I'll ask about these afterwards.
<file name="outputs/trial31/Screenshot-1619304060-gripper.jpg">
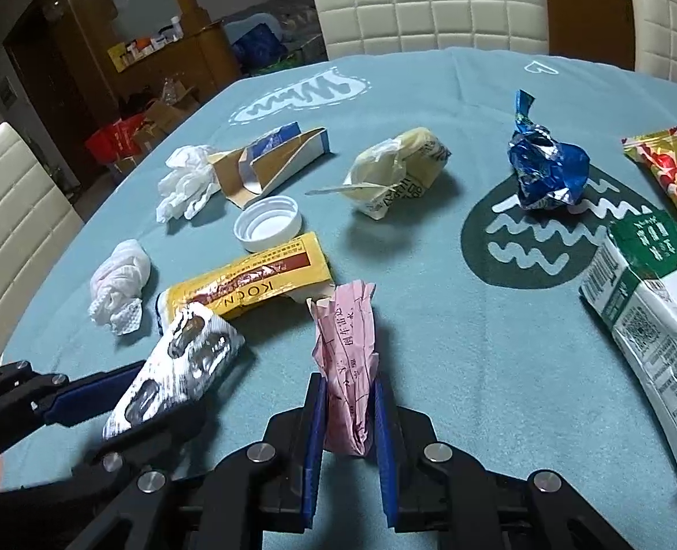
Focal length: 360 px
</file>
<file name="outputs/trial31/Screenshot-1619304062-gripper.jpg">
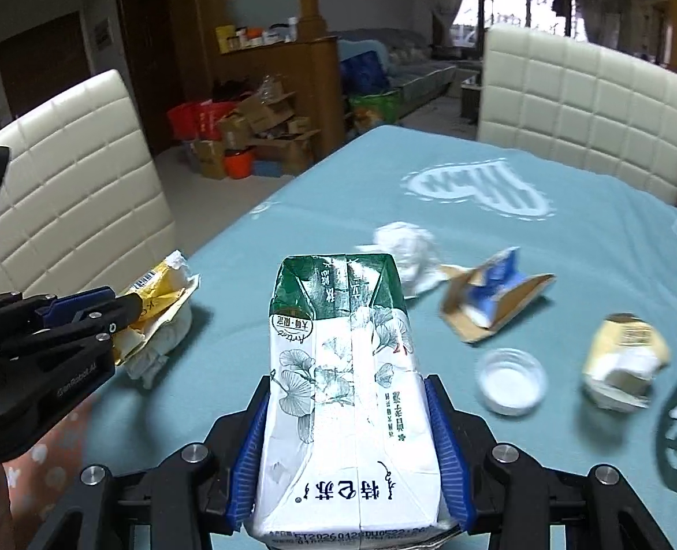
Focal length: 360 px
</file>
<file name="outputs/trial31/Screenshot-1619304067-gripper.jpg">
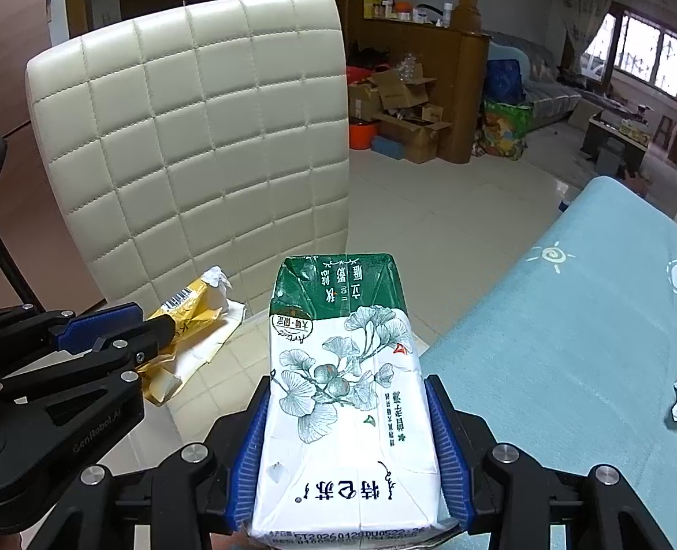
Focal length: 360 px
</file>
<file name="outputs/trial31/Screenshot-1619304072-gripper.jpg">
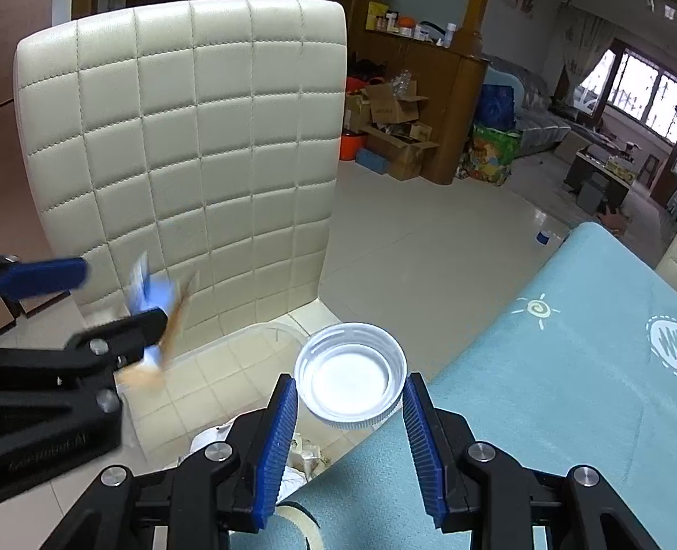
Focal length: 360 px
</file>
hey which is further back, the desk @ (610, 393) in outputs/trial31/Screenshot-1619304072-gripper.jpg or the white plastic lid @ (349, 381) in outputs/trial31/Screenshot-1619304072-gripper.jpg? The desk.
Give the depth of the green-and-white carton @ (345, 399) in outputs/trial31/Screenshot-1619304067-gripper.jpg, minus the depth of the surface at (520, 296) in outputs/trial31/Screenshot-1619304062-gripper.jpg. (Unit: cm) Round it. -11 cm.
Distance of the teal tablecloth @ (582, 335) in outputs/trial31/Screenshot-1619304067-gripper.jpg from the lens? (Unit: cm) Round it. 20 cm.
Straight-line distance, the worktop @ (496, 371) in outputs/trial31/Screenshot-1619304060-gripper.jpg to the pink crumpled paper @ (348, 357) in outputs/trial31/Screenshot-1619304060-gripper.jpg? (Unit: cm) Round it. 6 cm.
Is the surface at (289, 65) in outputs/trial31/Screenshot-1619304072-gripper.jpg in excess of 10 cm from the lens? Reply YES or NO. YES.
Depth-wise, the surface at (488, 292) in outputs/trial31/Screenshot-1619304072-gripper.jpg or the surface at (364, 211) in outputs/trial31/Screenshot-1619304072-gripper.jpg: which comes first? The surface at (488, 292) in outputs/trial31/Screenshot-1619304072-gripper.jpg.
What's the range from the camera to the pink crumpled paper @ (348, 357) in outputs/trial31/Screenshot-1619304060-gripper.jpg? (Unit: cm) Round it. 12 cm.
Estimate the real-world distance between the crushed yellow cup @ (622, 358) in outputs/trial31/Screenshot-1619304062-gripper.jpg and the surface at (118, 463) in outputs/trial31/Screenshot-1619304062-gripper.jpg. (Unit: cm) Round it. 29 cm.
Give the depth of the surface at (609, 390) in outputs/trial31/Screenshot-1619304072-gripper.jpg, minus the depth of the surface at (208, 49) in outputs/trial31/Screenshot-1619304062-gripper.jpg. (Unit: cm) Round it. -184 cm.
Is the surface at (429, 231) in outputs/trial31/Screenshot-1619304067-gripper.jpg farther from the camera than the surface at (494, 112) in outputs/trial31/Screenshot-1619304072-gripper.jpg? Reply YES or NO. NO.
